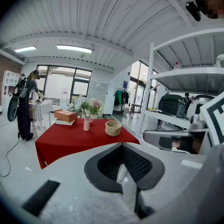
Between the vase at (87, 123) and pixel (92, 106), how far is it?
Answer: 0.17 m
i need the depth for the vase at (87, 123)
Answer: 0.59 m
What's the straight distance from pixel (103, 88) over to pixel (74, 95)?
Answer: 1.52 m
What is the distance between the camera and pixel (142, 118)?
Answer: 0.70 m
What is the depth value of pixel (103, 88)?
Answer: 3.22 m
